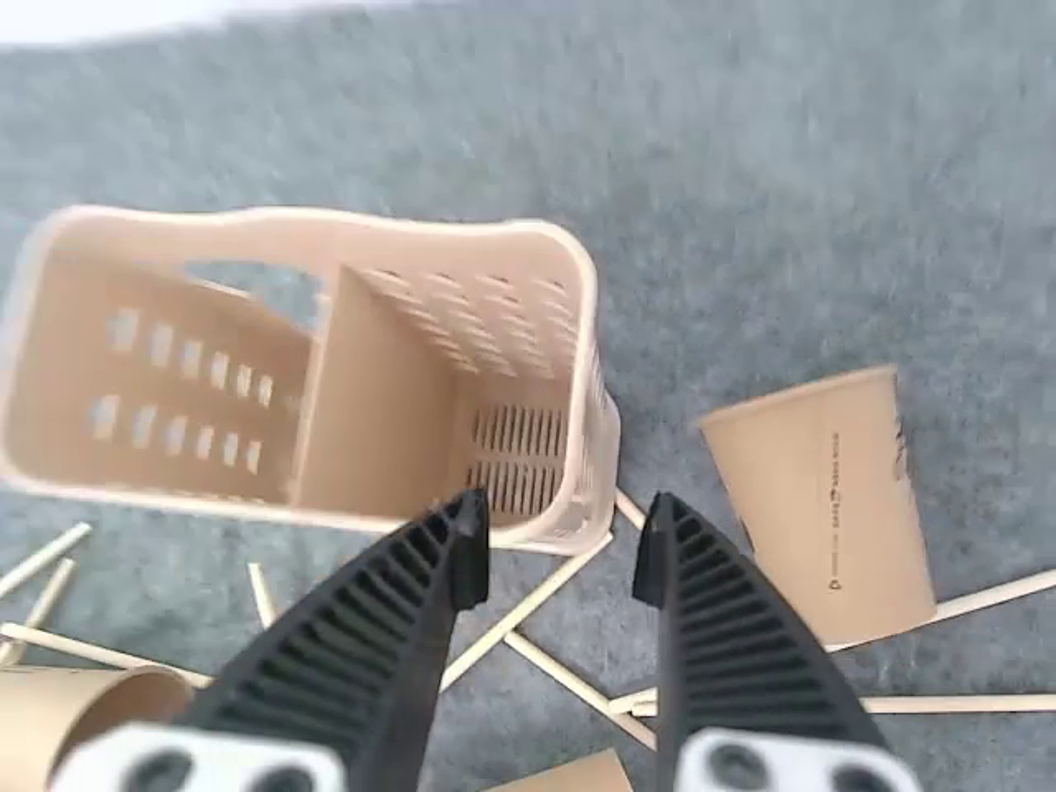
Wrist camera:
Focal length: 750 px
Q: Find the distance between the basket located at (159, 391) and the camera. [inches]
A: around 9.7 inches
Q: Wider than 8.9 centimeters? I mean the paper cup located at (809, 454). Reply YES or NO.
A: NO
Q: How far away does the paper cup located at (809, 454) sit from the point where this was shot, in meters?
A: around 0.247 meters
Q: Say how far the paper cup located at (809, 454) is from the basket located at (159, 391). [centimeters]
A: around 21.4 centimeters
